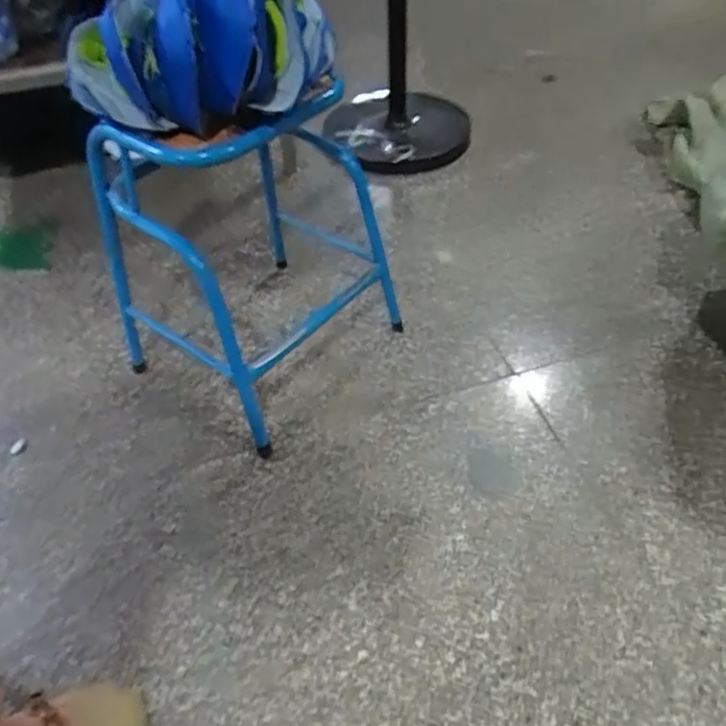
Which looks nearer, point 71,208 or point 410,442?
point 410,442

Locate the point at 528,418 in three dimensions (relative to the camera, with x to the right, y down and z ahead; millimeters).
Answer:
(294, 98, 1085)

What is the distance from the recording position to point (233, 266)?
1.428 m

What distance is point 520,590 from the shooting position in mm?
867

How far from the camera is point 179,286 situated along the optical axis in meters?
1.345

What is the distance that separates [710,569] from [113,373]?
3.500ft

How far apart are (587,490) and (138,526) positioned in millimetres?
711

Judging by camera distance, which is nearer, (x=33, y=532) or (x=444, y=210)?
(x=33, y=532)

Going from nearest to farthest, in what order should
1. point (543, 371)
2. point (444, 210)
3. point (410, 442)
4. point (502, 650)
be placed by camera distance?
point (502, 650) < point (410, 442) < point (543, 371) < point (444, 210)

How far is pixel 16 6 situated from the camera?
1.377 meters

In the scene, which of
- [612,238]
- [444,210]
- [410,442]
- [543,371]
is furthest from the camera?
[444,210]

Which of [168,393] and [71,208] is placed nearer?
[168,393]

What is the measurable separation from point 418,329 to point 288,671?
0.660 m

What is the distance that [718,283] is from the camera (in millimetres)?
1264

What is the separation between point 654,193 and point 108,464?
138.5cm

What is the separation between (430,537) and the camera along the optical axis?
0.928 metres

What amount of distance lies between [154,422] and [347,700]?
1.876 ft

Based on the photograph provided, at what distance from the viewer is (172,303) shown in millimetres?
1337

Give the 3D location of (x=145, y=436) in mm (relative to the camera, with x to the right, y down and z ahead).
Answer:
(-381, 129, 1069)

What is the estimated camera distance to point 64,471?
1.032 meters

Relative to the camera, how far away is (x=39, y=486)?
1021 millimetres

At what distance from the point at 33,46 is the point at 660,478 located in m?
1.602

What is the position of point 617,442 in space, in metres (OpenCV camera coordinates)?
(0.432, 0.134, 1.033)
